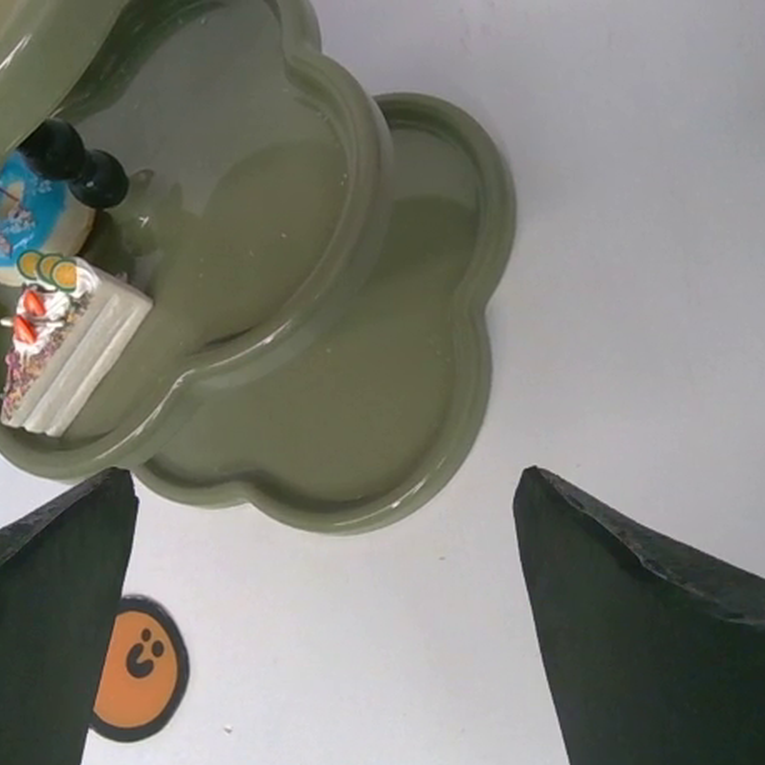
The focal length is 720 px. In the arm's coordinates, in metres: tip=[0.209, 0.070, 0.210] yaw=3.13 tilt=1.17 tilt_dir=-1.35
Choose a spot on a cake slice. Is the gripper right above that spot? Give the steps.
Cake slice: at (84, 312)
Spot straight below the gripper: (544, 525)
Gap right in the picture ≈ -0.136 m
Gap up in the picture ≈ 0.077 m
Picture right, in the arm's axes = (cos(yaw), sin(yaw)) = (cos(3.13), sin(3.13)) = (-1.000, 0.012)
Picture up, in the arm's axes = (-sin(yaw), cos(yaw)) = (-0.012, -1.000)
Move = gap right × picture right + gap up × picture up = -0.136 × (-1.000, 0.012) + 0.077 × (-0.012, -1.000) = (0.135, -0.079) m
New position = tip + move = (0.209, 0.070) + (0.135, -0.079) = (0.344, -0.009) m
Length of the move = √(0.135² + (-0.079)²) = 0.156 m
Lined up (within 0.02 m)? 0.156 ≥ 0.02, so no
